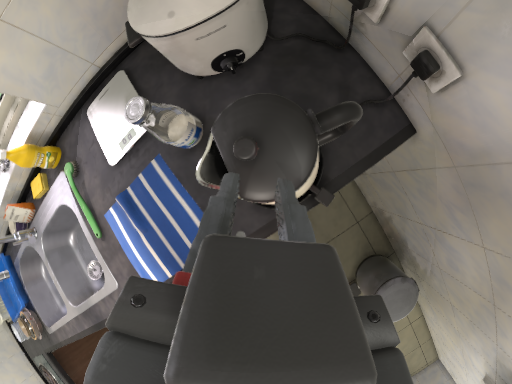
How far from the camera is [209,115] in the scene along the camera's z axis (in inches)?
18.33

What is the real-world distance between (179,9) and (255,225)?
414 millimetres

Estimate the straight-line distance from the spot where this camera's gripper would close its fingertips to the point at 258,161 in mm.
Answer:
66

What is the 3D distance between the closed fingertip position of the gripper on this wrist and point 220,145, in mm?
92

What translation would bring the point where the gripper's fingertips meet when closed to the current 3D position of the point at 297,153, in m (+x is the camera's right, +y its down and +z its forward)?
(0.040, -0.034, 0.055)

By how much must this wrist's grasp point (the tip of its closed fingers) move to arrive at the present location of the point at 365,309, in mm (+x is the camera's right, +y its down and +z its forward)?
(32, 40, -111)

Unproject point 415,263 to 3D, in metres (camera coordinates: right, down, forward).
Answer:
(0.759, 0.340, 0.876)

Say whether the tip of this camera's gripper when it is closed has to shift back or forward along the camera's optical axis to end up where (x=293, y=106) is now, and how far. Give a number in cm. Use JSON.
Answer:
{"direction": "forward", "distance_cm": 5.6}

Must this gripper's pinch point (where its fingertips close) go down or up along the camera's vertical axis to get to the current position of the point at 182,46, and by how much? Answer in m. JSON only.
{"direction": "up", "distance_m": 0.237}

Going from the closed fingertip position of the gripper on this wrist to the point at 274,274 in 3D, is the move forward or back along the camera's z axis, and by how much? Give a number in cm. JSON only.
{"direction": "back", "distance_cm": 12.8}

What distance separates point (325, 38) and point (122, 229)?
669 mm

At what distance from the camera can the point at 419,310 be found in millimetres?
1148

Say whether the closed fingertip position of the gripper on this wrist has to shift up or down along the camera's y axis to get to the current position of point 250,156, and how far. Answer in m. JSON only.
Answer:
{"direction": "up", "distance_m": 0.028}

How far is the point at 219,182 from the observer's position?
0.267 metres

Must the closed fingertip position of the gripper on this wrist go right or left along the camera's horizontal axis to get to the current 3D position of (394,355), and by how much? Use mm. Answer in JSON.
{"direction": "right", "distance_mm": 35}

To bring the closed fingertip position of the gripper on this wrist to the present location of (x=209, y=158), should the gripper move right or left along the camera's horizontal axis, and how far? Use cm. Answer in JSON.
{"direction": "left", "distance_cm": 5.5}

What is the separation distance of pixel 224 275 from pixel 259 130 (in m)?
0.203

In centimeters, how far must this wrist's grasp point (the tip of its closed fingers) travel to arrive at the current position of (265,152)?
6.8

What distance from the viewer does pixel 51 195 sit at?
570 millimetres

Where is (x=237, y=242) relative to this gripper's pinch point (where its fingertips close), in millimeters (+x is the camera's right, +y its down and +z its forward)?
(-5, 15, -120)
